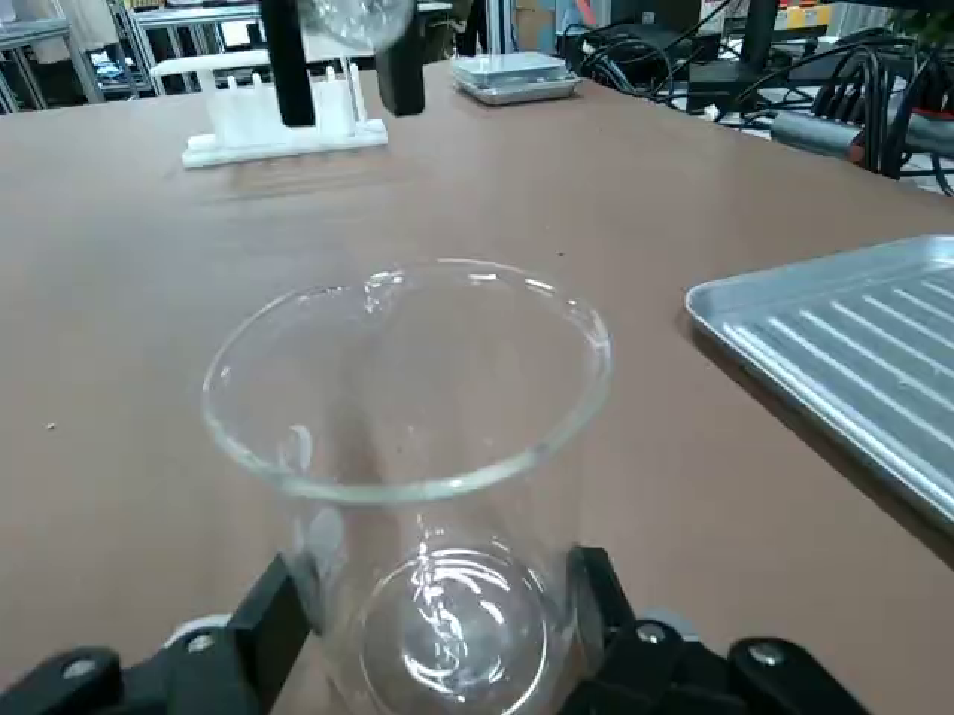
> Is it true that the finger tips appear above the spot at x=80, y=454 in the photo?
no
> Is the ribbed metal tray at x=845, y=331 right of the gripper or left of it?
right
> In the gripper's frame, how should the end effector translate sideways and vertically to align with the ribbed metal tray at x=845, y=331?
right: 18.7 cm, up: 5.4 cm
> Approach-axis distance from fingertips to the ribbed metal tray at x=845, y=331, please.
roughly 13.2 cm
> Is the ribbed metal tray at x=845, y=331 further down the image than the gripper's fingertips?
no
